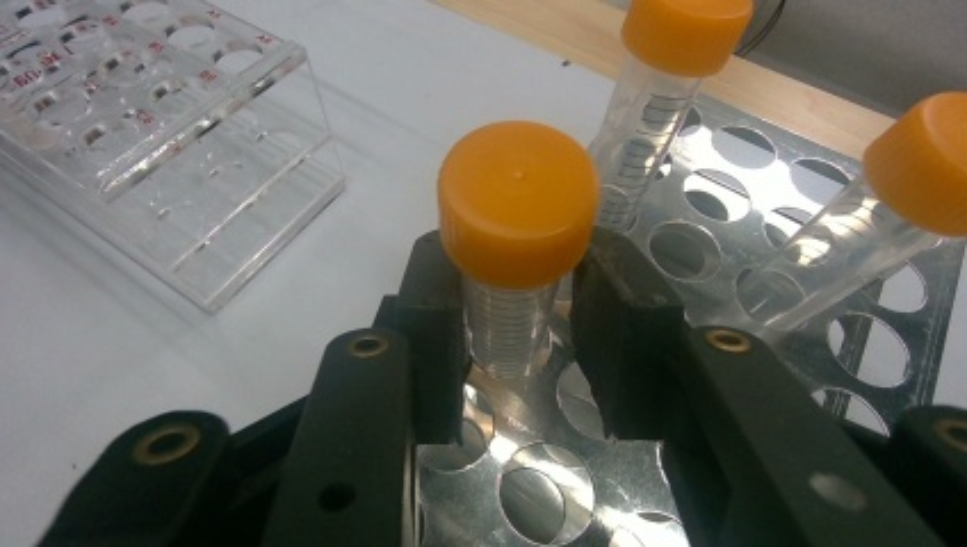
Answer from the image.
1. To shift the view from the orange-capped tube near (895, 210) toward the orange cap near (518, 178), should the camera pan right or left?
Left.
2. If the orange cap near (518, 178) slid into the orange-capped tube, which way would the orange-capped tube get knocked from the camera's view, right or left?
Right.
